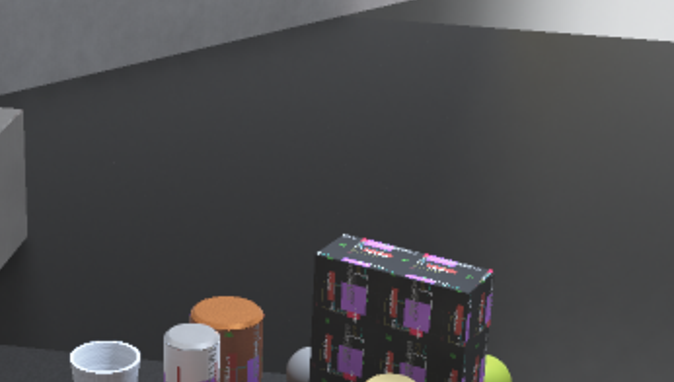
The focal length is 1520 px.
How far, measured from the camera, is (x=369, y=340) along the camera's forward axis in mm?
1450

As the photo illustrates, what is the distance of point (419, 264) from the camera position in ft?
4.720

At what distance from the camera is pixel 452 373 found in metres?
1.417

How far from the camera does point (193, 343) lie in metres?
1.403

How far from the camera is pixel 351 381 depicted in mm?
1475

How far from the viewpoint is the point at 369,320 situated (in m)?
1.444

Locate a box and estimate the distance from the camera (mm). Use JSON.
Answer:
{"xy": [398, 334], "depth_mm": 1433}

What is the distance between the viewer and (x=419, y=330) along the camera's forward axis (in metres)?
1.420
